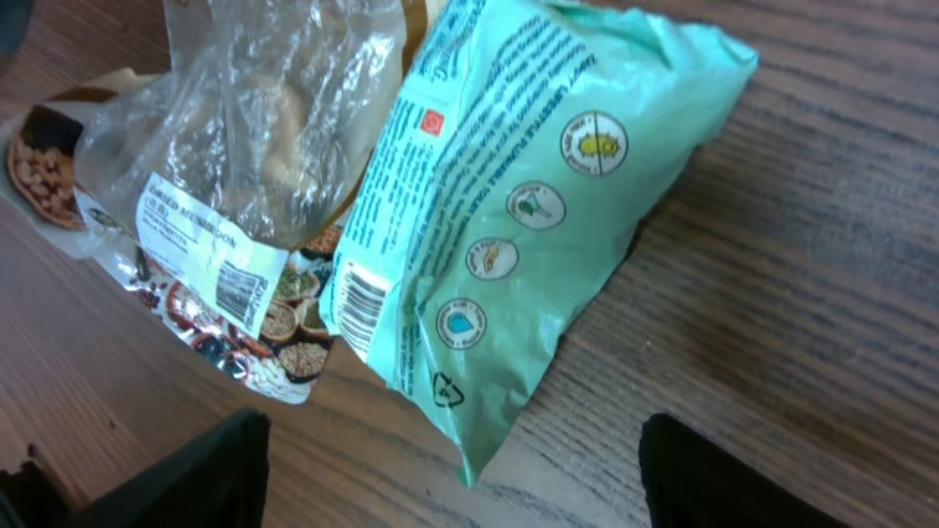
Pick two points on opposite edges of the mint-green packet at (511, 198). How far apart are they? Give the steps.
Real span ≈ 6.7 cm
Edges: (391, 115), (613, 269)
Span in pixels = √((613 - 391)² + (269 - 115)²) = 270 px
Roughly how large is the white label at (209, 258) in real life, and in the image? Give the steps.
Real span ≈ 4.9 cm
Edges: (136, 215), (271, 295)
Span in pixels = √((271 - 136)² + (295 - 215)²) = 157 px
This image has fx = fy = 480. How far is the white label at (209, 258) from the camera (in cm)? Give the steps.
Distance = focal length × real span / span in pixels = 480 × 4.9 / 157 = 15.0 cm
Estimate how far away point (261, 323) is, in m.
0.15
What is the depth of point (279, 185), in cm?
14.0
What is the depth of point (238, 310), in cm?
15.4
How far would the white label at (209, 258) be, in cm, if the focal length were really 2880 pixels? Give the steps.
Distance = focal length × real span / span in pixels = 2880 × 4.9 / 157 = 89.9 cm
